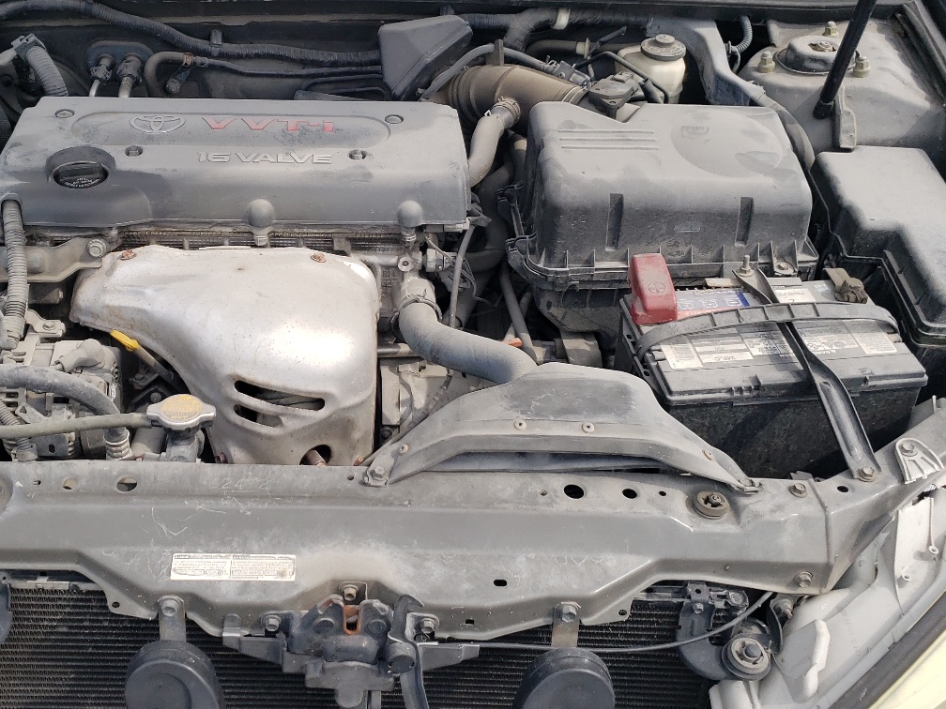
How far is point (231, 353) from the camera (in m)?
1.122
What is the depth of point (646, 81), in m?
1.379
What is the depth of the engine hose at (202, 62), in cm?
145.4
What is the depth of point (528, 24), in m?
1.496
